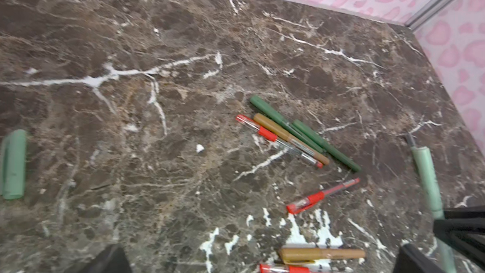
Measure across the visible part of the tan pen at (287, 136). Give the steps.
Physical size ≈ 13.6 cm
Opposite edges: (255, 115), (327, 163)
Size in the image = √((327 − 255)² + (163 − 115)²) = 87 px
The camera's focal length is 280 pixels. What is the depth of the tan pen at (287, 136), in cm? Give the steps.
Depth = focal length × physical size ÷ size in the image = 280 × 13.6 ÷ 87 = 43.8 cm
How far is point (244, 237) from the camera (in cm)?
32.7
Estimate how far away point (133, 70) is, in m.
0.356
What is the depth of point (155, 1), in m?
0.424
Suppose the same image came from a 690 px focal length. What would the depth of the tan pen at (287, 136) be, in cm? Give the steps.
Depth = focal length × physical size ÷ size in the image = 690 × 13.6 ÷ 87 = 107.9 cm
